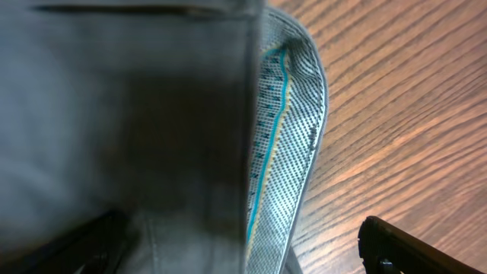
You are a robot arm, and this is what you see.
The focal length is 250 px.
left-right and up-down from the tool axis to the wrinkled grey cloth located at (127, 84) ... left 66 mm, then up 38 mm
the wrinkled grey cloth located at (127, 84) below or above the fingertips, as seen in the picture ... above
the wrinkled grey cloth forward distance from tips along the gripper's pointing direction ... 69 mm
